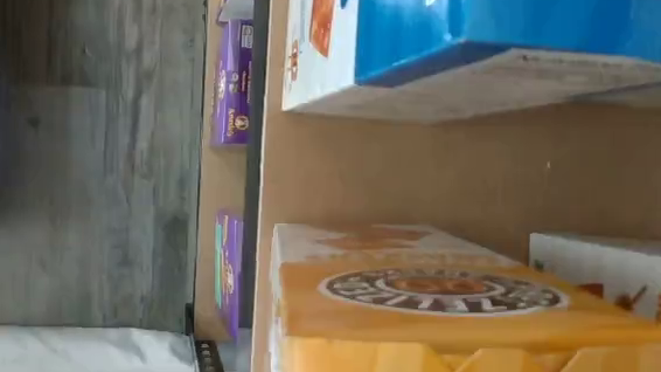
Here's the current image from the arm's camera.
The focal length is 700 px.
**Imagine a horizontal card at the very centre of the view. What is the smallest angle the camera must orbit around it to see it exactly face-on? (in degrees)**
16 deg.

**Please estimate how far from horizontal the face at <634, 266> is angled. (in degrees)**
86 deg.

